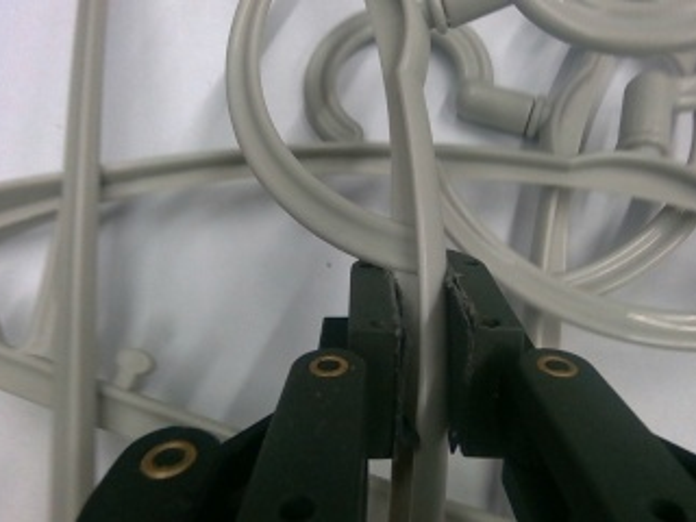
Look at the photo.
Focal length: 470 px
1. Give me the depth of the spot at <590, 203>. Answer in cm. Digits only.
15.0
2. From the camera, how far is the spot at <77, 231>? Answer in cm. Digits only.
13.2
3. How far from the spot at <46, 416> is the spot at <655, 101>? Answer in cm. Digits only.
19.8
